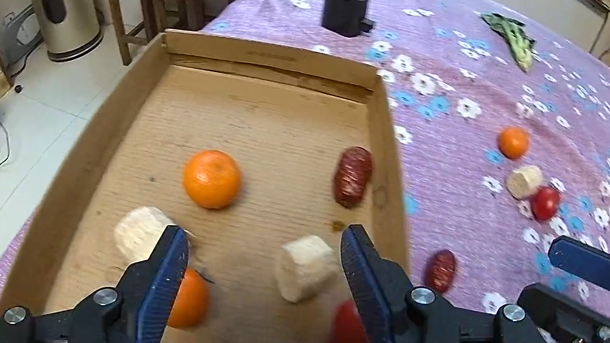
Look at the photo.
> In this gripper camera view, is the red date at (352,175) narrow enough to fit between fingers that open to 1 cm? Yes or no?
No.
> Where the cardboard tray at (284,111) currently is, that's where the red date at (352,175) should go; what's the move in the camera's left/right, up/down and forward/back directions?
4.2 cm to the left, 4.9 cm up and 6.2 cm forward.
